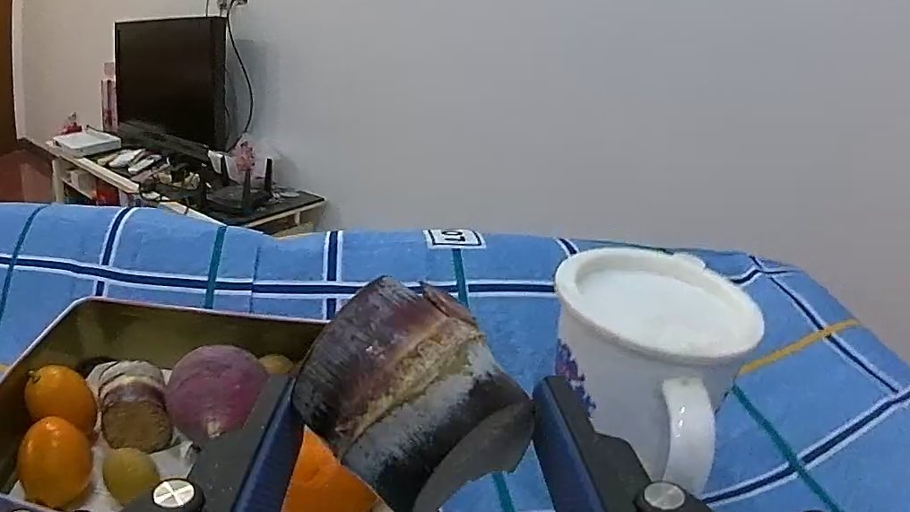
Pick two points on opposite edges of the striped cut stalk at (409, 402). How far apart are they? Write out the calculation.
Physical span ≈ 3.8 cm
Endpoints: (342, 464), (484, 335)
Span in the image = √((484 − 342)² + (464 − 335)²) = 192 px
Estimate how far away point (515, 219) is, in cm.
130.3
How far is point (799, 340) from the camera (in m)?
0.29
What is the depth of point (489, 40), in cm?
121.4
